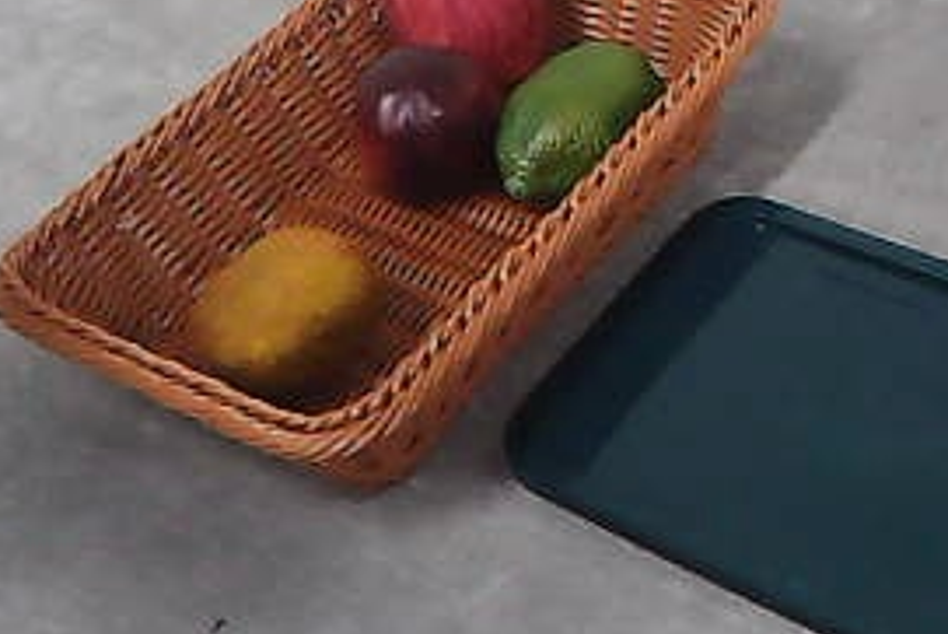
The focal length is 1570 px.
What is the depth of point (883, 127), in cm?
65.9
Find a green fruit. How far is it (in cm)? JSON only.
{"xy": [575, 113], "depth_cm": 60.1}
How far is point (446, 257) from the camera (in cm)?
62.9
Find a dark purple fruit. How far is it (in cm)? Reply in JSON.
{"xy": [421, 113], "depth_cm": 61.4}
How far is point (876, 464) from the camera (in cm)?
53.6
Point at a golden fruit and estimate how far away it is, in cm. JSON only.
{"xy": [288, 306], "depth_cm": 55.0}
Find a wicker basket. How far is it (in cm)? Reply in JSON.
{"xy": [162, 222], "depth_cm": 62.7}
